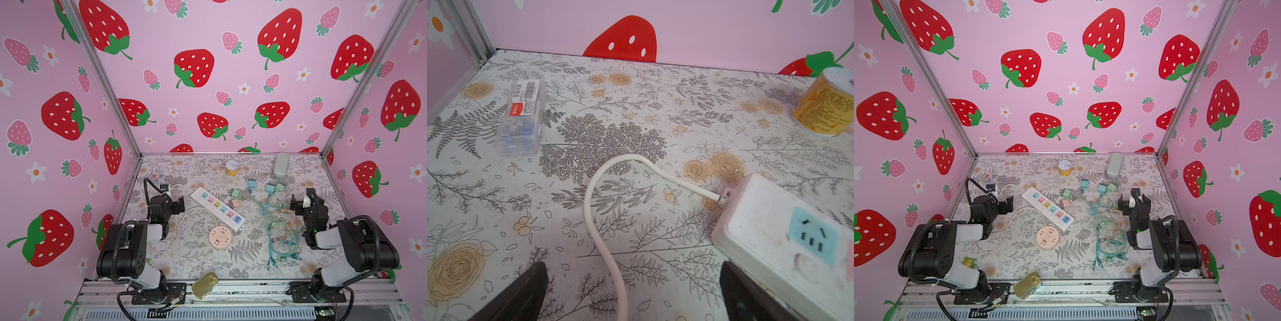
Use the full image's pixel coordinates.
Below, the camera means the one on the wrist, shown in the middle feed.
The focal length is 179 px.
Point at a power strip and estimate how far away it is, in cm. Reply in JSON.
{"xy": [797, 250], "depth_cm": 14.1}
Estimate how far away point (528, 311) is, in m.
0.079
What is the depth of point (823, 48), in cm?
37.7
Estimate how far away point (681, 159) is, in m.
0.223
